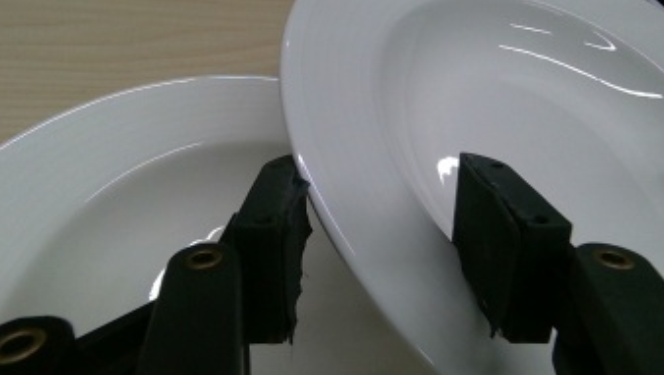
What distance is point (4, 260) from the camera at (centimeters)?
Somewhere near 12.2 centimeters.
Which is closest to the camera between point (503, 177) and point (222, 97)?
It looks like point (503, 177) is nearer.
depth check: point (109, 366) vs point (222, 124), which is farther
Point (222, 124) is the farther one.
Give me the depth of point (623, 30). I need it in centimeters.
17.9 centimeters, roughly.
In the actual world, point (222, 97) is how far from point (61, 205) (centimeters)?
Estimated: 7.1 centimeters.
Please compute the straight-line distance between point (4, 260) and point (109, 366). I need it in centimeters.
Just about 8.1 centimeters.
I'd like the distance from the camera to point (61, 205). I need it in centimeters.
13.6 centimeters.
